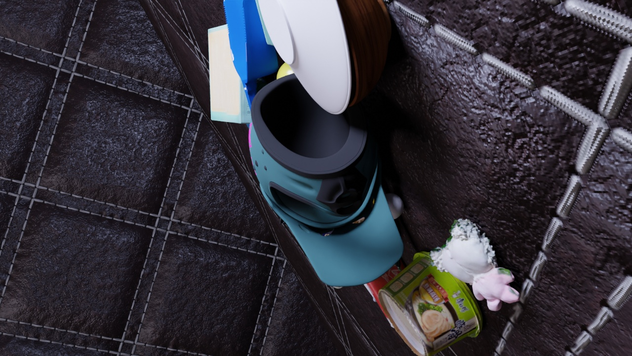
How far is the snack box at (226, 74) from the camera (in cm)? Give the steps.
Endpoints: (226, 24), (229, 122)
Physical span ≈ 20.0 cm
Apparent span = √((229 - 226)² + (122 - 24)²) = 98 px
Focal length ≈ 450 px
Depth = focal length · physical span / apparent span = 450 · 20.0 / 98 = 91.8 cm
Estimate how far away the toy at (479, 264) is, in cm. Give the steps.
Endpoints: (447, 239), (519, 297)
Physical span ≈ 10.9 cm
Apparent span = √((519 - 447)² + (297 - 239)²) = 92 px
Depth = focal length · physical span / apparent span = 450 · 10.9 / 92 = 53.3 cm
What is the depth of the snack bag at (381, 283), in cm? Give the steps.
Endpoints: (365, 283), (394, 327)
Physical span ≈ 9.6 cm
Apparent span = √((394 - 365)² + (327 - 283)²) = 53 px
Depth = focal length · physical span / apparent span = 450 · 9.6 / 53 = 81.5 cm
